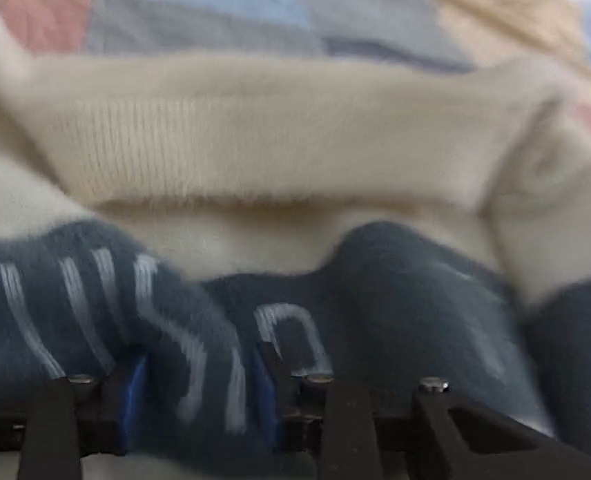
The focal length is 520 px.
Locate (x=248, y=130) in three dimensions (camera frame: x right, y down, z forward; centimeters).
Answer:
(-1.7, -4.2, 19.7)

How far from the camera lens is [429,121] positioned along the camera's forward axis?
20.3 centimetres

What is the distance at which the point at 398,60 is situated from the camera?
39.3 centimetres

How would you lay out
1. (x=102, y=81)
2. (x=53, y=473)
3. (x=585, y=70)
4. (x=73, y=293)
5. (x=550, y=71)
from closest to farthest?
1. (x=53, y=473)
2. (x=73, y=293)
3. (x=102, y=81)
4. (x=550, y=71)
5. (x=585, y=70)

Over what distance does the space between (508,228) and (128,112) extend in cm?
18.8

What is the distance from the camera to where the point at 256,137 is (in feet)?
0.65

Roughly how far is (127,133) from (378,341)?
117mm

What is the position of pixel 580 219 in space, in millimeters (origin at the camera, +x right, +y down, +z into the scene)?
(139, -9, 224)

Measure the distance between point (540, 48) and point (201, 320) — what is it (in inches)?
22.03

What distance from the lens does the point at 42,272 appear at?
0.411 feet

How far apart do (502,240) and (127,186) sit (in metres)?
0.18

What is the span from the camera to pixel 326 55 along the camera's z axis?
1.189ft

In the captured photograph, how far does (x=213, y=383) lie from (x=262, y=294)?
6.7 centimetres

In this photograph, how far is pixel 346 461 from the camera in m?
0.07

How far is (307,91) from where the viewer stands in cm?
20.2

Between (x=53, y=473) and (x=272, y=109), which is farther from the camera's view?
(x=272, y=109)

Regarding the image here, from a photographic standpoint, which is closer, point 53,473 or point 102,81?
point 53,473

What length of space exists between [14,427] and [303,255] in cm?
13.9

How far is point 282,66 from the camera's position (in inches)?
8.09

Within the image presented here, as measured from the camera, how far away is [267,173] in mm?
200

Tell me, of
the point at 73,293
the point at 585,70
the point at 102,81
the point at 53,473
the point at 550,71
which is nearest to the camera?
the point at 53,473

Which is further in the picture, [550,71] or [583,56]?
[583,56]

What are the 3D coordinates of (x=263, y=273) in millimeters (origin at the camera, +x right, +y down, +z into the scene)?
(-12, 12, 196)
